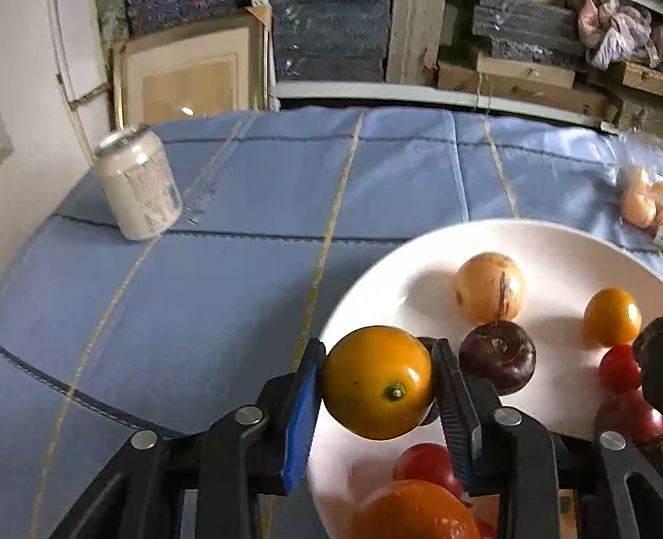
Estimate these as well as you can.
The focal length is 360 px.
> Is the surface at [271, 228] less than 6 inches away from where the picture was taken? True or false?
False
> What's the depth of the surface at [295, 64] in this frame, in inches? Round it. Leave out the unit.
43
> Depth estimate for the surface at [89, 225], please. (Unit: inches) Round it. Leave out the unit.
12
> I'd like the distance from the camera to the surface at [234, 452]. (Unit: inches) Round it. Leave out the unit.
3
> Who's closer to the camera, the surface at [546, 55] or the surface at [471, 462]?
surface at [471, 462]
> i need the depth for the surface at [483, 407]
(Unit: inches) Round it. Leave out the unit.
3
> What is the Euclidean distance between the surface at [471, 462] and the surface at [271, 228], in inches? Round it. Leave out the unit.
10
